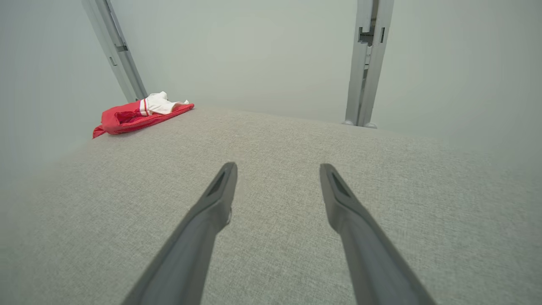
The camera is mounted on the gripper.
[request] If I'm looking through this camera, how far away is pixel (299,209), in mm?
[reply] Approximately 226 millimetres
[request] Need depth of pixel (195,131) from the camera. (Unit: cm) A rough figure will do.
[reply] Approximately 41 centimetres
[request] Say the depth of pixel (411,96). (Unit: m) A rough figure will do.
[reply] Approximately 0.56 metres
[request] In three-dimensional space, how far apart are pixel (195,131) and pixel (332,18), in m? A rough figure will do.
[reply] Approximately 0.46 metres
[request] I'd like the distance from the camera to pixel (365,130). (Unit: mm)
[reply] Approximately 375 millimetres
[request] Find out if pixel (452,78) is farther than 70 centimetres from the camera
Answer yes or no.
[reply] No
